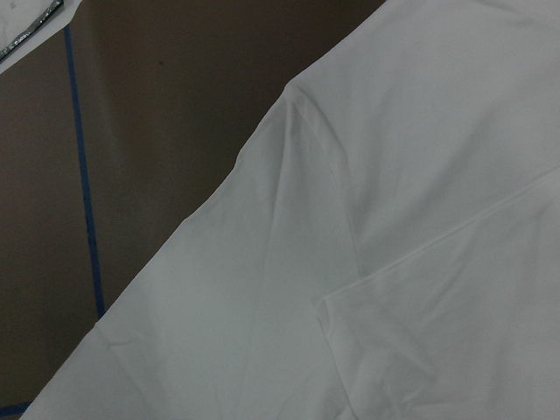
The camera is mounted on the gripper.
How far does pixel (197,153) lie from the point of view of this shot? About 35.8 cm.
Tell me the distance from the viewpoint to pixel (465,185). It's roughly 25.8 cm from the lens.
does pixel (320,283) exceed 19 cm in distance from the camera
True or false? True.
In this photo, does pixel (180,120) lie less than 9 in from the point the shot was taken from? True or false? False.
